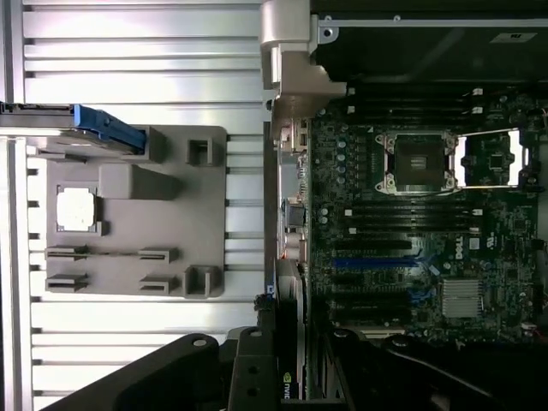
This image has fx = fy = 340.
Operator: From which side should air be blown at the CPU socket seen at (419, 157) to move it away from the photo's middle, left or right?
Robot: Left
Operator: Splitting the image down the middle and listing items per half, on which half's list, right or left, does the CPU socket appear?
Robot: Right
